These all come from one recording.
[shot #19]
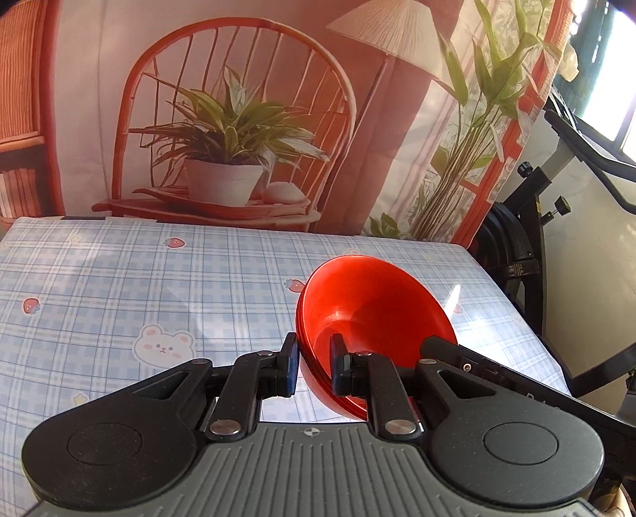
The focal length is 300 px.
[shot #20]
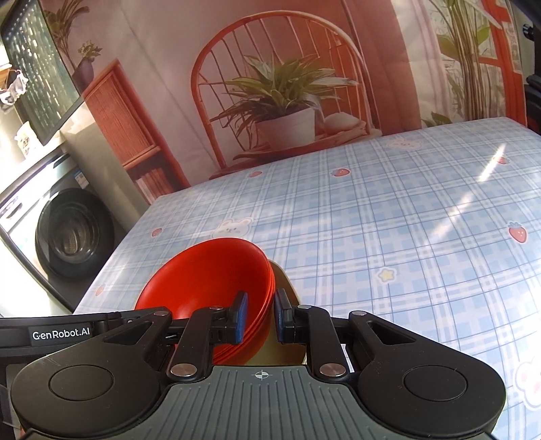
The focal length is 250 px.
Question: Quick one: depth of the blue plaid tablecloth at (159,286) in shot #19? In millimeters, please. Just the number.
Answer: 327

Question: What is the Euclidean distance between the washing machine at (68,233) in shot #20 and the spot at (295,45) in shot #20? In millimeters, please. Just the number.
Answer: 1386

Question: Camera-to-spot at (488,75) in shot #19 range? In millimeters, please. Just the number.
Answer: 448

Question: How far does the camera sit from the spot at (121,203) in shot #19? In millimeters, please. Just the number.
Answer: 465

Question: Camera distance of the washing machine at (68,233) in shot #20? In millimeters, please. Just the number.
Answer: 1113

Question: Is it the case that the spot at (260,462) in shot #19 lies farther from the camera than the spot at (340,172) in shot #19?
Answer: no

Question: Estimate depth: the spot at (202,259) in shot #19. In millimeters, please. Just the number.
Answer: 383

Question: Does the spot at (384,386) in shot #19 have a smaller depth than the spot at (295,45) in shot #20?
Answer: yes

